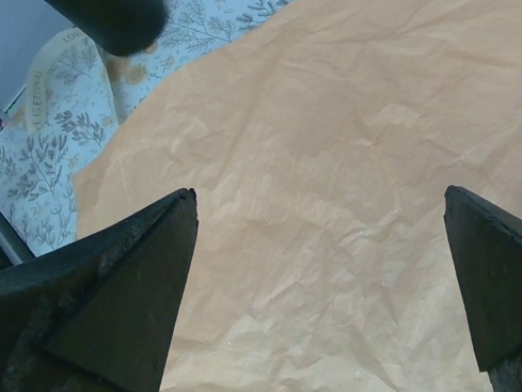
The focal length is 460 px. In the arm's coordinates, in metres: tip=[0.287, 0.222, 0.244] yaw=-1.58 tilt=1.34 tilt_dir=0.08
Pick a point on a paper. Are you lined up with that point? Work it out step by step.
Paper: at (460, 66)
Going straight down, the gripper lands at: (437, 291)
Offset right in the picture: about 0.041 m
Offset up in the picture: about 0.189 m
Picture right, in the arm's axes = (cos(yaw), sin(yaw)) = (cos(-1.58), sin(-1.58)) = (-0.009, -1.000)
Picture up, in the arm's axes = (-sin(yaw), cos(yaw)) = (1.000, -0.009)
Move = offset right * picture right + offset up * picture up = 0.041 * (-0.009, -1.000) + 0.189 * (1.000, -0.009) = (0.189, -0.043) m
New position = tip + move = (0.287, 0.222) + (0.189, -0.043) = (0.476, 0.179) m
Length of the move = sqrt(0.189^2 + (-0.043)^2) = 0.194 m
Lined up (within 0.02 m)? 0.194 >= 0.02, so no
